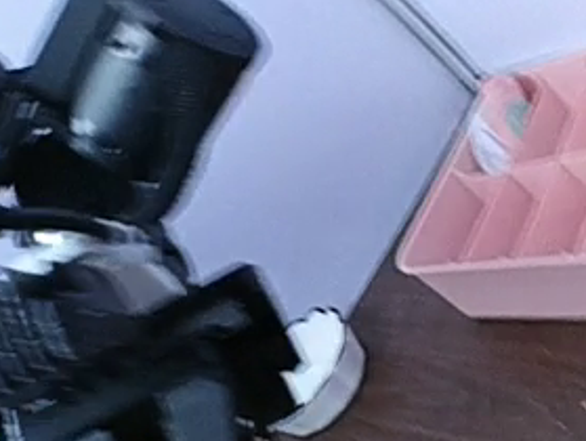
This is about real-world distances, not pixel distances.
Point (x=200, y=414) and point (x=261, y=19) sit about 709 millimetres from each other.
Seen from the camera, point (x=200, y=414) lies at a depth of 192 millimetres.
Of point (x=34, y=34) and point (x=431, y=59), the one sitting further away is point (x=431, y=59).
The direct distance between point (x=330, y=238) and point (x=431, y=59) works out to 294 millimetres.
Point (x=330, y=238) lies at roughly 862 millimetres from the camera.
Seen from the camera, point (x=448, y=145) lies at a depth of 926 millimetres.
From the look of it, point (x=326, y=181) is 862 millimetres from the camera.
In camera coordinates, point (x=261, y=19) has a depth of 836 millimetres.
